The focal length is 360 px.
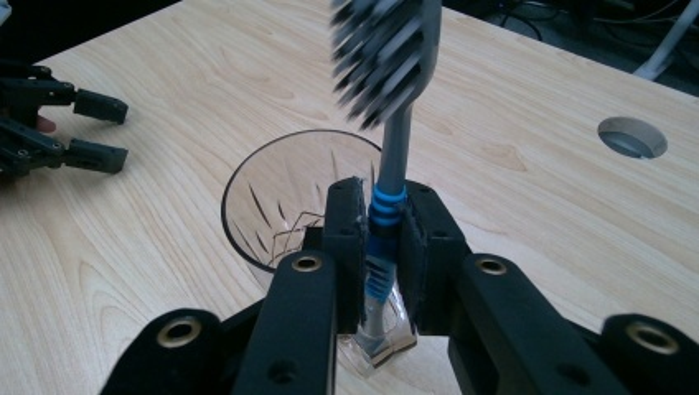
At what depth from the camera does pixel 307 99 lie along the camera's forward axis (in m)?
0.349

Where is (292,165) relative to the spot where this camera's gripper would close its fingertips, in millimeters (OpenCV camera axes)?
(-38, -25, 74)

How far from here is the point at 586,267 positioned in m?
0.228

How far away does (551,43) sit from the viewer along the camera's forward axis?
4.838 feet

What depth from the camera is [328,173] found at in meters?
0.199

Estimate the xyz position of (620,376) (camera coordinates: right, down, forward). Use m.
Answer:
(0.042, 0.027, 0.055)

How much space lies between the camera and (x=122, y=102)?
0.336 m

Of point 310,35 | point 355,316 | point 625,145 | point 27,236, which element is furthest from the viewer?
point 310,35

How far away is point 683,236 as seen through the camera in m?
0.237

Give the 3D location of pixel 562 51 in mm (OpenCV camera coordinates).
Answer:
(223, -152, 368)

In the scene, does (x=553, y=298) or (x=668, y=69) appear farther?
(x=668, y=69)

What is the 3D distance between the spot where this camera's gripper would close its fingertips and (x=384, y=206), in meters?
0.019

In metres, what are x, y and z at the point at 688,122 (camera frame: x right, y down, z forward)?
(0.285, -0.064, 0.298)

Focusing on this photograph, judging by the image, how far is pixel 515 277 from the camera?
0.226 ft

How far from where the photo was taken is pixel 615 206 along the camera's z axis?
0.254 meters

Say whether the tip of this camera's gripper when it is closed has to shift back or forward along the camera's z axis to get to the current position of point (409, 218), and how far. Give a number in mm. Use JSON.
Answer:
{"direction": "back", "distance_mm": 22}

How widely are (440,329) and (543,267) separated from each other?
0.181m

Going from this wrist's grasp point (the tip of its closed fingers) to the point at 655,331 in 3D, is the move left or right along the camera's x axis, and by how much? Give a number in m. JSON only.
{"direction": "right", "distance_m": 0.041}

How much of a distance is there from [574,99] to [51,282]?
17.57 inches

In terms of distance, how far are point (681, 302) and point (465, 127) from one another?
0.186 metres

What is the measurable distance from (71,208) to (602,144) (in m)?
0.435

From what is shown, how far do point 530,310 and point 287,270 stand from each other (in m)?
0.044

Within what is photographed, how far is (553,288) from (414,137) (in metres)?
0.156

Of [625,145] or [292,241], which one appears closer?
[292,241]

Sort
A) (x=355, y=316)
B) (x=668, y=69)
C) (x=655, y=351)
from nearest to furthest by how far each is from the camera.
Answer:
(x=655, y=351) < (x=355, y=316) < (x=668, y=69)

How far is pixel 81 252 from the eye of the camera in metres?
0.261
